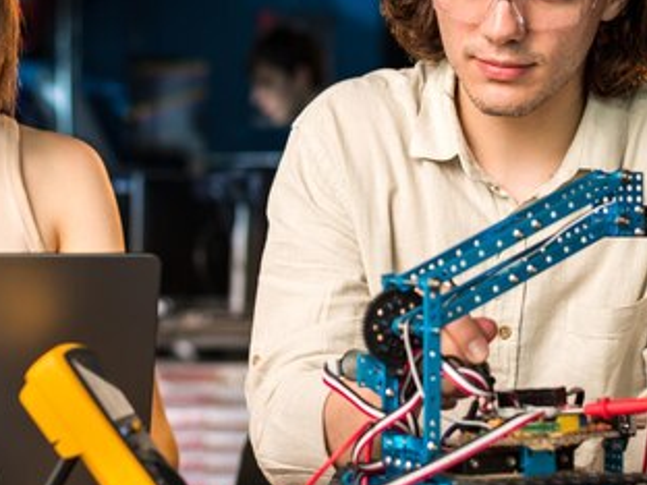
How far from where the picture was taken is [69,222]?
2068mm

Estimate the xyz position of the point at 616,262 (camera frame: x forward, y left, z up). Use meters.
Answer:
(1.82, -0.32, -0.02)

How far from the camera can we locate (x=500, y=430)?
129cm

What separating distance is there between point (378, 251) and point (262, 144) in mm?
4884

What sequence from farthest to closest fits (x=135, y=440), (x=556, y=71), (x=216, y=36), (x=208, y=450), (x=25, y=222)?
(x=216, y=36) > (x=208, y=450) > (x=25, y=222) > (x=556, y=71) > (x=135, y=440)

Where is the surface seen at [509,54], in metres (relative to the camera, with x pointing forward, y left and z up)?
(1.68, -0.19, 0.19)

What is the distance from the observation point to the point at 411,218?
189 cm

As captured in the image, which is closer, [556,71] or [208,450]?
[556,71]

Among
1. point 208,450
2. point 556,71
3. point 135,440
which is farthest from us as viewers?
point 208,450

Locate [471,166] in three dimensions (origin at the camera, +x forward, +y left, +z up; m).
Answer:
(1.88, -0.17, 0.09)

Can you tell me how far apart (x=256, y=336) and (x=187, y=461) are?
227 cm

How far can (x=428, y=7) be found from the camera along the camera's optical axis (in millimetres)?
2014

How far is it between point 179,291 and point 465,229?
2931mm

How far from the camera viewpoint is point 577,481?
4.30ft

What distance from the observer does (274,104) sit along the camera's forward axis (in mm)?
6009

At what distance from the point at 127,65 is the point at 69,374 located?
18.4ft

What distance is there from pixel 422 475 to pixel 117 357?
272 millimetres

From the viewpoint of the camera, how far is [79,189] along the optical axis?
208 cm

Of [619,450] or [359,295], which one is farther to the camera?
[359,295]

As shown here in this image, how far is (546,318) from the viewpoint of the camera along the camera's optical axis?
1.85m

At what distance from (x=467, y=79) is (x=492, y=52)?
53mm

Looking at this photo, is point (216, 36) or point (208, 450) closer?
point (208, 450)

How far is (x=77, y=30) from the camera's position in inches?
266
